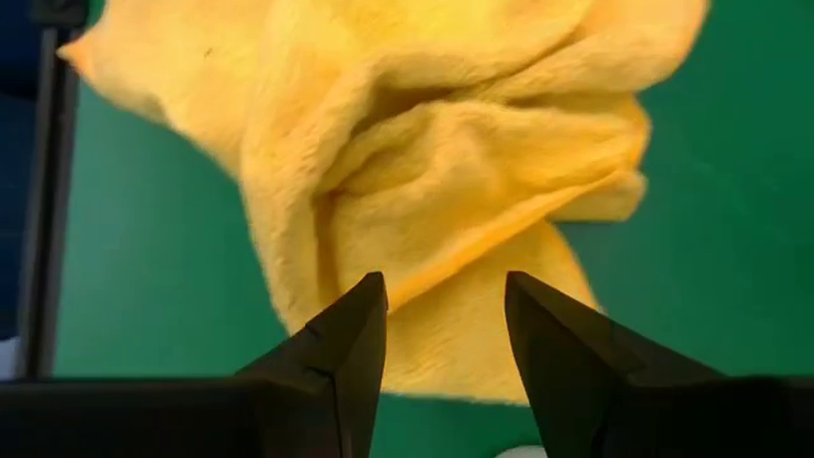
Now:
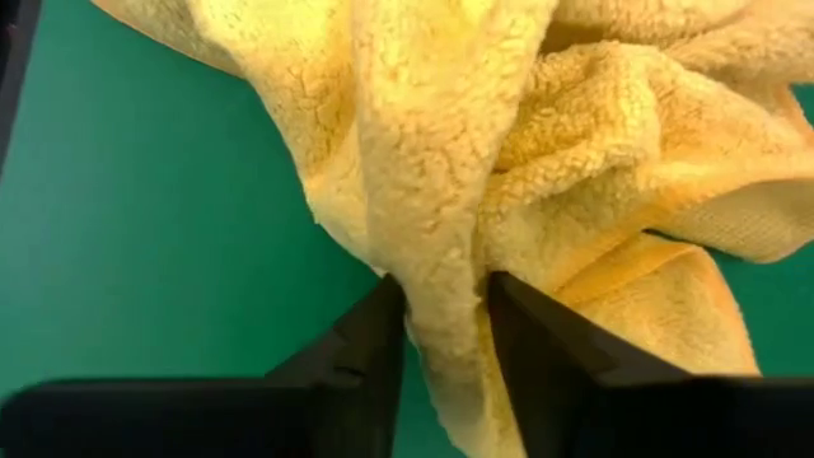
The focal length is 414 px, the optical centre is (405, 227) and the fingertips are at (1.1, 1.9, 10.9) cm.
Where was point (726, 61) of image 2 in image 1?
[537, 92]
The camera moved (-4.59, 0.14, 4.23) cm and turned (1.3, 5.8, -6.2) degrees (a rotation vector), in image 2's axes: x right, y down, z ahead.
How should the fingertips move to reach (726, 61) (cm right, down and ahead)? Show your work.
In image 1: (537, 92)
Lens distortion: small
Without the rotation = (537, 92) rotated by (-1.3, -5.8, 6.2) degrees = (504, 118)
Shift in x = 504 - 726 = -222 px
Pixels from centre = 504 - 405 = 99 px
Depth = (focal length * move right - pixels from centre * move ahead) / shift = (414 * (-4.59) - 99 * 4.23) / (-222) = (-1900.26 - 418.77) / (-222) = -2319.03 / (-222) = 10.4 cm
Right of the camera ≈ 8.2 cm
Down from the camera ≈ -4.3 cm
Offset = (right, down, depth) - fingertips = (8.2, -4.3, 10.4) - (1.1, 1.9, 10.9) = (7.1, -6.2, -0.5) cm
Would closing now pinch that exact spot? no
